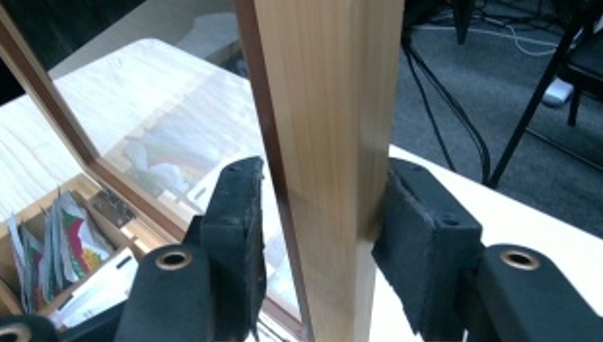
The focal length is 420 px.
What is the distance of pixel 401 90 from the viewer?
1.54 meters

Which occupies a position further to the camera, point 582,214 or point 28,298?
point 582,214

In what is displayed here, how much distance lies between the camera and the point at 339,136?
0.07 meters

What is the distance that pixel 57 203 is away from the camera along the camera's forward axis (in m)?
0.27

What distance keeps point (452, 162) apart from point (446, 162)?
0.063 ft

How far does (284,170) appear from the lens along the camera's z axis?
90mm

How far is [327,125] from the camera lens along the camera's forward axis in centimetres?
7.4

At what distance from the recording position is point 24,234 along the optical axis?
0.25 meters

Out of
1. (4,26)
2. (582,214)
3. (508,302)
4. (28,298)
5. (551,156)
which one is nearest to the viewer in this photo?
(508,302)

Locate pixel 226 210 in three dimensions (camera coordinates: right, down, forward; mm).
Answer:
(-13, 7, 74)

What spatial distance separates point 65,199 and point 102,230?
0.03 m

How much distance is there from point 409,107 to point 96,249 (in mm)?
1334

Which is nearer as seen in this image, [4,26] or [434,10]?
[4,26]

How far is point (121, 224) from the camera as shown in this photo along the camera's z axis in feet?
0.86

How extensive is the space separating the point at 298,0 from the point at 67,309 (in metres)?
0.23

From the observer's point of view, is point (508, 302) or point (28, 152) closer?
point (508, 302)

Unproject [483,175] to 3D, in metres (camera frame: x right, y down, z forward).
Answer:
(0.525, 0.013, 1.245)

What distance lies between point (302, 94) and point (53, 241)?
236 millimetres

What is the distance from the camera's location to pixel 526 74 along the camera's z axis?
158.8 cm

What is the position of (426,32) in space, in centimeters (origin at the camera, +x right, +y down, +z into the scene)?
(54.2, -60.4, 184.1)

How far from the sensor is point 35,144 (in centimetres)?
43.1

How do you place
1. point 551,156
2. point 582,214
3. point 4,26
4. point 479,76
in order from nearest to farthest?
1. point 4,26
2. point 582,214
3. point 551,156
4. point 479,76

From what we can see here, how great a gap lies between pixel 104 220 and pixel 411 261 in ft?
0.79
